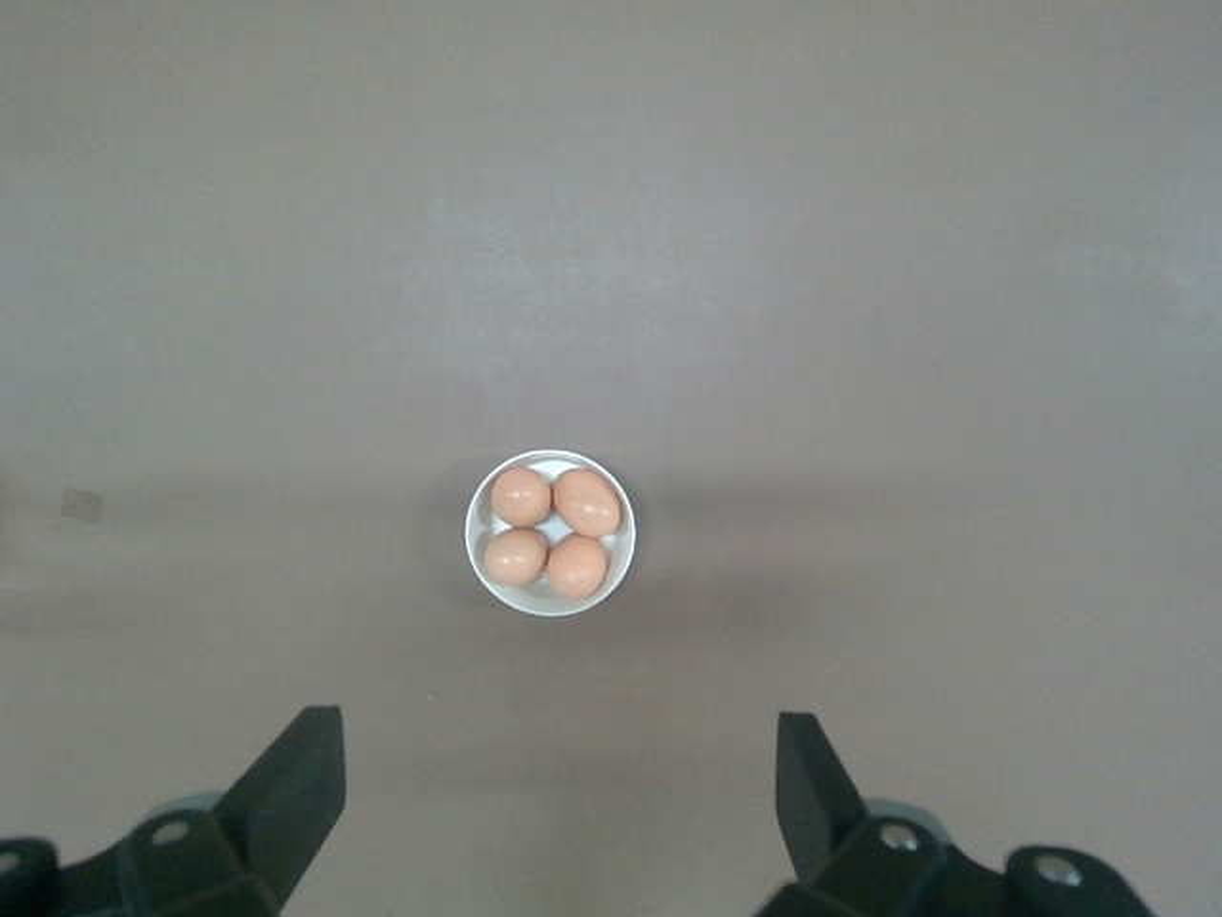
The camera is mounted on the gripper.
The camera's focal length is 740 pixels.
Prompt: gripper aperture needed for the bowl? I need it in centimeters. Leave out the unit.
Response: 12.0

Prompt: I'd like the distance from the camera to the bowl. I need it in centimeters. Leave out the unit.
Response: 53.1

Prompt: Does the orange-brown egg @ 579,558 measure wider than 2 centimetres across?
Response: yes

